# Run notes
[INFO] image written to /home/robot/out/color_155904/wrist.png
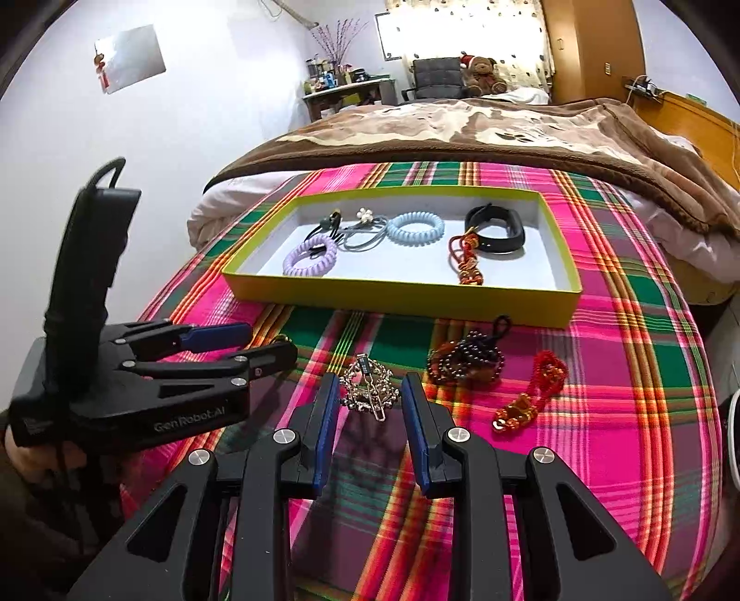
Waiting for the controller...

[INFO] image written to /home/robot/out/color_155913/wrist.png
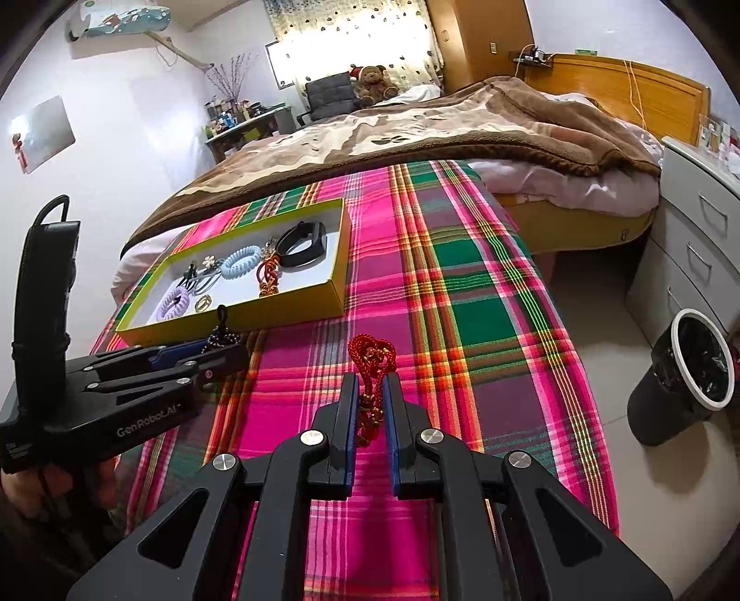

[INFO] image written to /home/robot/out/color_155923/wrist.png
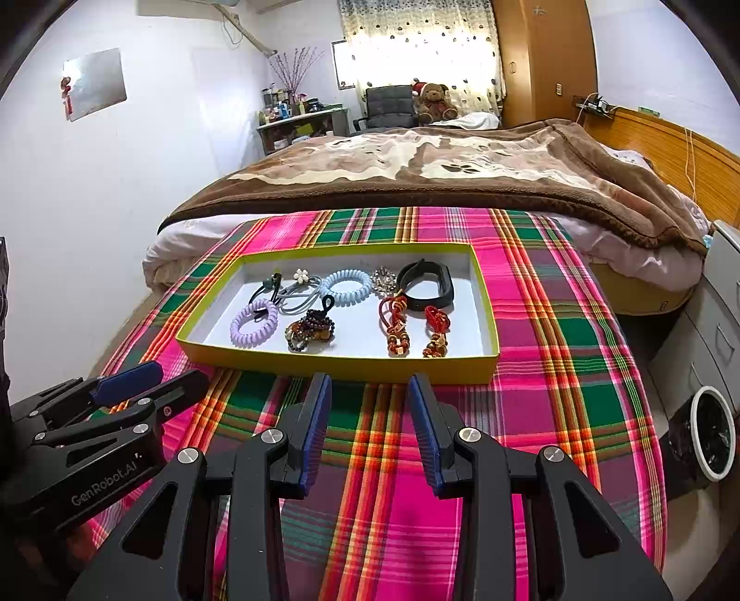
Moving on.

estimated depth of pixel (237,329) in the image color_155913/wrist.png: 0.224 m
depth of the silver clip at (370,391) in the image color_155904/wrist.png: 0.133 m
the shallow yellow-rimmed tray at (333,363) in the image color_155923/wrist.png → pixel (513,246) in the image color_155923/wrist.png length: 0.272 m
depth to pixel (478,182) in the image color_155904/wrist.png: 0.334 m
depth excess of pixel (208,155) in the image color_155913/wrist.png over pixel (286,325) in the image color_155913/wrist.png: 1.779 m
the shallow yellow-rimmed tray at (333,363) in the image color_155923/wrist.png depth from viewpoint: 0.199 m
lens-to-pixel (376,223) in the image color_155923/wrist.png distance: 0.417 m
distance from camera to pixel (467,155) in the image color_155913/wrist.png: 0.493 m
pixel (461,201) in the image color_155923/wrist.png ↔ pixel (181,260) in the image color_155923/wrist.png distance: 0.742 m
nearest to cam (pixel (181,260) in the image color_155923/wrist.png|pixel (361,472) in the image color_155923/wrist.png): pixel (361,472) in the image color_155923/wrist.png
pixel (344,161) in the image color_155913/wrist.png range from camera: 0.560 m
